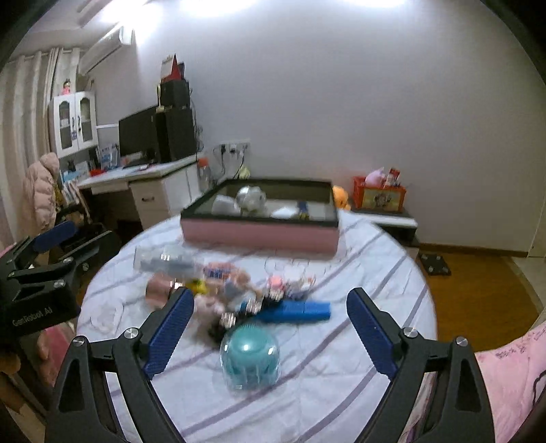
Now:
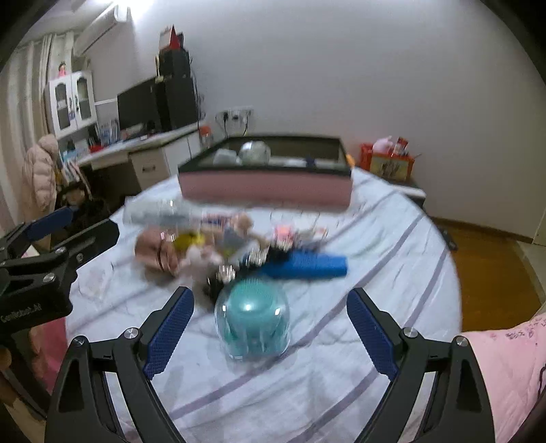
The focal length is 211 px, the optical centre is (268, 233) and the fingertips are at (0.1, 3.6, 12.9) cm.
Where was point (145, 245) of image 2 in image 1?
[155, 290]
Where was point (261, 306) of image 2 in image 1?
[257, 347]
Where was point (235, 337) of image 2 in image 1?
[236, 371]
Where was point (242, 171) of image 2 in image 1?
[239, 221]
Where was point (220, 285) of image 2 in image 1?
[223, 329]
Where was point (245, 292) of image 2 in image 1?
[243, 335]
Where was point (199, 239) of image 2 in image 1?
[202, 286]
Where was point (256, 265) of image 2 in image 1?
[252, 313]
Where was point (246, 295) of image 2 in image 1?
[244, 338]
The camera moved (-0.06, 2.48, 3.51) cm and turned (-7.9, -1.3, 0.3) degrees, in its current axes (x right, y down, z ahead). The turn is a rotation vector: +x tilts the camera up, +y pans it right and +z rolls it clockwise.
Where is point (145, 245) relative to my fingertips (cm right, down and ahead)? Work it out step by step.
Match in image 1: (155, 290)
Lens distortion: large, but it mostly cancels out here
With the camera's turn undone = (155, 290) rotated by (7.9, 1.3, -0.3) degrees = (164, 260)
Disparity in x = 164 − 145 = 19 px
Pixels from centre = 164 − 268 = -104 px
Depth = (focal length × move right − pixels from centre × move ahead) / disparity = (211 × (-0.06) − (-104) × 3.51) / 19 = (-12.66 − (-365.04)) / 19 = 352.38 / 19 = 18.5 cm
Right of the camera ≈ -12.4 cm
Down from the camera ≈ 1.2 cm
Offset = (right, down, depth) − fingertips = (-12.4, 1.2, 18.5) − (0.1, 3.6, 12.9) = (-12.5, -2.4, 5.6) cm
Between the fingers? no
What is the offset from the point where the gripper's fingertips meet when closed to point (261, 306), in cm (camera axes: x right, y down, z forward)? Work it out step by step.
Match in image 1: (257, 347)
Lens distortion: too large to triangulate
Estimated depth ≈ 14.2 cm
Right of the camera ≈ -0.5 cm
Down from the camera ≈ 5.2 cm
Offset = (right, down, depth) − fingertips = (-0.5, 5.2, 14.2) − (0.1, 3.6, 12.9) = (-0.6, 1.6, 1.3) cm
Between the fingers? maybe
